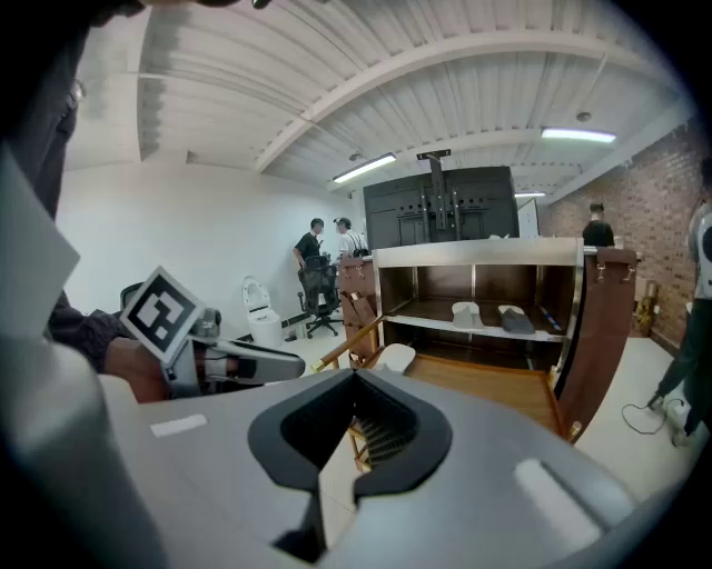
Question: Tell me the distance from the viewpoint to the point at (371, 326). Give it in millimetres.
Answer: 665 millimetres.

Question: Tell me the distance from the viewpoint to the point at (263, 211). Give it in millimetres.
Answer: 2618 millimetres.

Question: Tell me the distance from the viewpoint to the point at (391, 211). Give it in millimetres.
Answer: 1339 millimetres.

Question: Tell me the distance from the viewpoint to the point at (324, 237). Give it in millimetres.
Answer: 3650 millimetres.

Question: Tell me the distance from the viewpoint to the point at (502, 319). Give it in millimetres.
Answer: 503 millimetres.

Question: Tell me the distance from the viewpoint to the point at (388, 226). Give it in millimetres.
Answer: 1370 millimetres.

